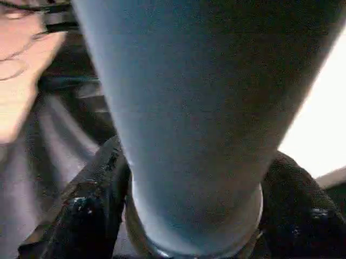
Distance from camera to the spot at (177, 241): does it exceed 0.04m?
yes
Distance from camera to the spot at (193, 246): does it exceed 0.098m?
no
